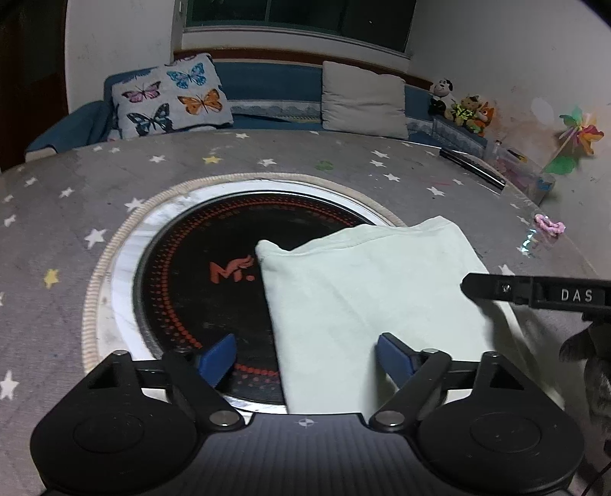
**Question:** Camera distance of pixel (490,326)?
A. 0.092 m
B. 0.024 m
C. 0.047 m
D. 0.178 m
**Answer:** D.

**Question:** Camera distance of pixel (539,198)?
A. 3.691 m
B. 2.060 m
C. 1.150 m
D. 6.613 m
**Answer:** C.

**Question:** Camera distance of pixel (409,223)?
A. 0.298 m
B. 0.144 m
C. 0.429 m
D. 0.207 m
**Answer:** A.

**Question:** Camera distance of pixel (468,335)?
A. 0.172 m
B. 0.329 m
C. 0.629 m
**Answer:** A.

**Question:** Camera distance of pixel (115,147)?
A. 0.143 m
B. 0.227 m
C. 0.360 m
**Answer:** C.

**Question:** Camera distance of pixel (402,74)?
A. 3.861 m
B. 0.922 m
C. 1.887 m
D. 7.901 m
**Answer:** C.

